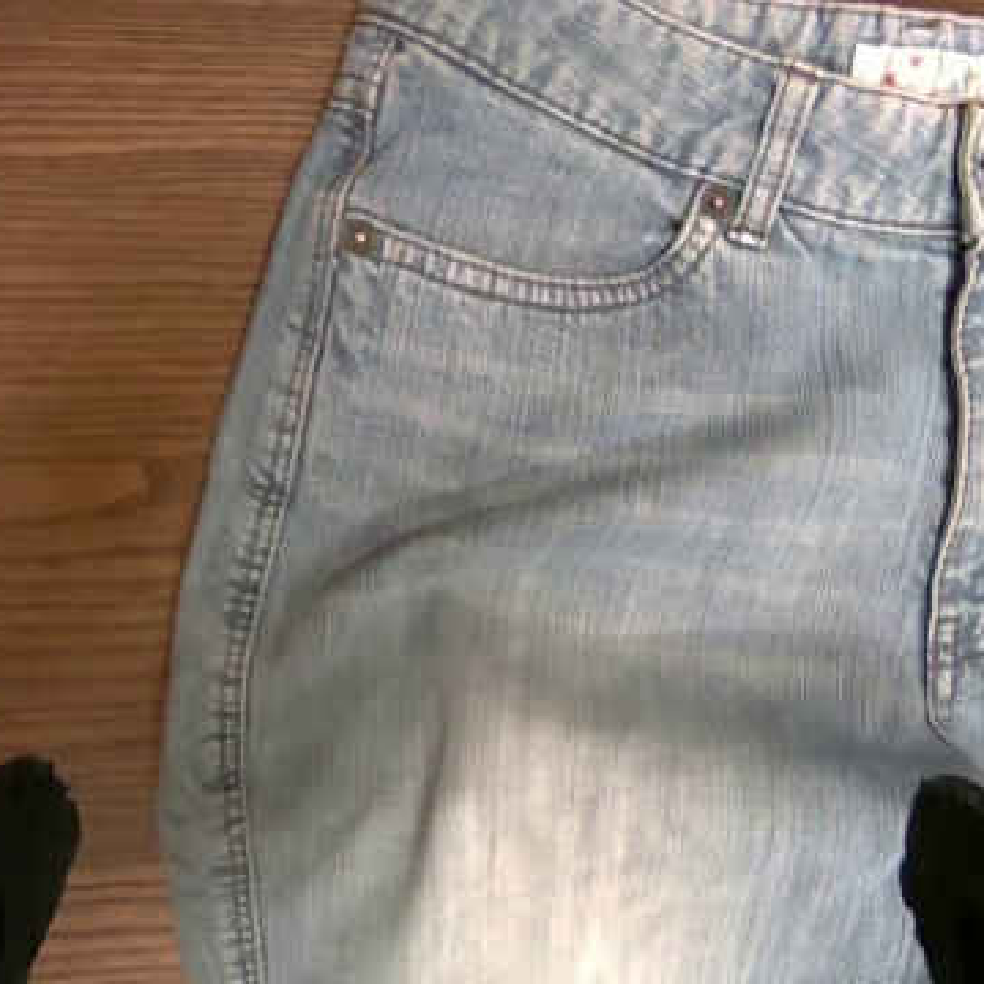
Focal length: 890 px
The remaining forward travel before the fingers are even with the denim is 19.2 cm.
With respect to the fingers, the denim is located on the right.
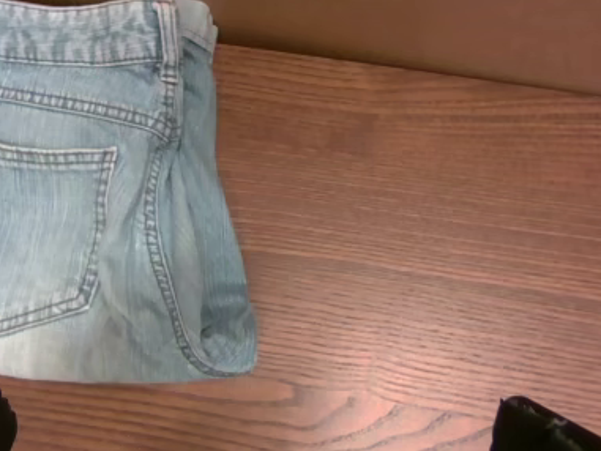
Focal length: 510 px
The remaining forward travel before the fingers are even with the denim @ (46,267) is 21.9 cm.
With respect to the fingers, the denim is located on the left.
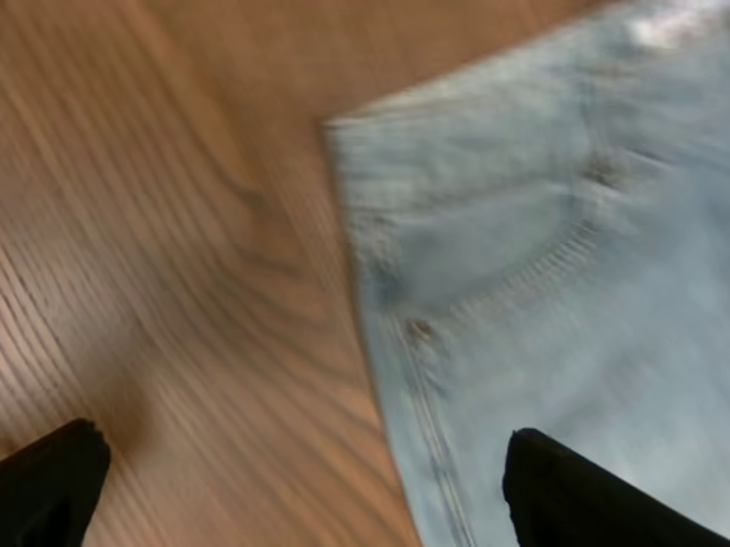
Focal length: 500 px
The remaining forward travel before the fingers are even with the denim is 15.7 cm.
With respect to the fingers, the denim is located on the right.
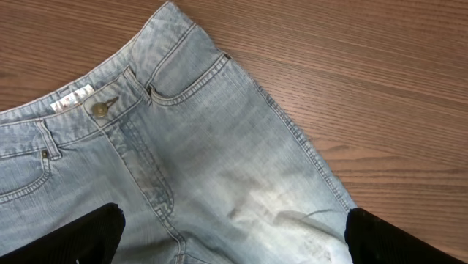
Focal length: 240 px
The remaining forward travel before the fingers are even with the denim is 20.0 cm.
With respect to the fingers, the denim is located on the left.
